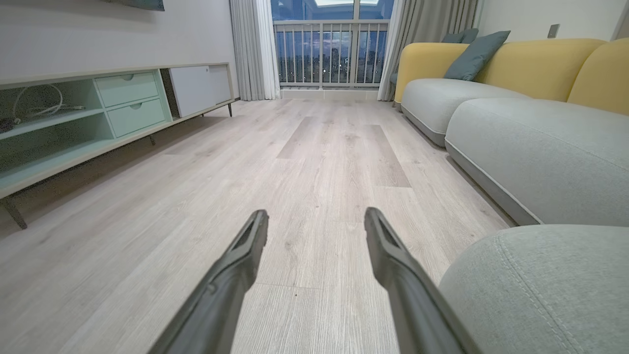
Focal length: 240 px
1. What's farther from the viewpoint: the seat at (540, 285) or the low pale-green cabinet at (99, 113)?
the low pale-green cabinet
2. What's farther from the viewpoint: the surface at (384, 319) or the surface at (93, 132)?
the surface at (93, 132)
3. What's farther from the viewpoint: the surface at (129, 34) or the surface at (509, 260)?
the surface at (129, 34)
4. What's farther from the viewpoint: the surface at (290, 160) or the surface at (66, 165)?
the surface at (290, 160)
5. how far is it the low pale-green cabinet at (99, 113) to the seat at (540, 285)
1.70 m
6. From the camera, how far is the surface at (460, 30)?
3.25 m
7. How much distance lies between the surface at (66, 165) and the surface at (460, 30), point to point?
4.23 m
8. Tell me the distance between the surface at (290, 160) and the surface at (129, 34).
1.50 m
